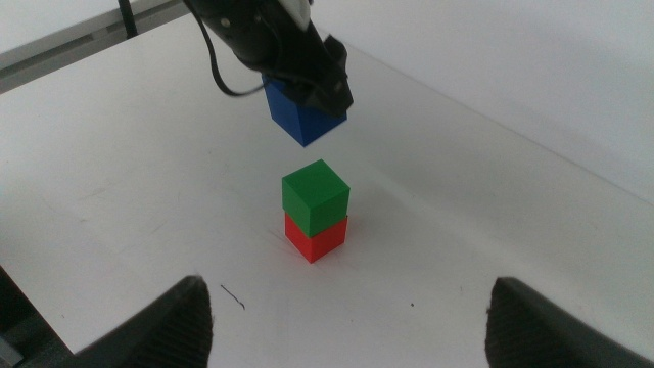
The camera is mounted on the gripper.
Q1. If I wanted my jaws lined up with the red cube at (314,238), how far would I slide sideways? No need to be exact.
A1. 2 cm to the left

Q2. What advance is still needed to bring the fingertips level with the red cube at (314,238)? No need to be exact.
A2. 34 cm

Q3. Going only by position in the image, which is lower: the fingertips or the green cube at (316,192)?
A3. the fingertips

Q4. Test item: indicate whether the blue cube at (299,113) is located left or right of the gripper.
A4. left

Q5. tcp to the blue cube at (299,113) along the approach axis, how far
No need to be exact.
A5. 26 cm

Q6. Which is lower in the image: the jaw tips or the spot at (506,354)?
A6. the spot at (506,354)

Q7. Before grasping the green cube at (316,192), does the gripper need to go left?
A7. yes

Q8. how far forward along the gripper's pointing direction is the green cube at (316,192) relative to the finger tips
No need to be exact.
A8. 32 cm

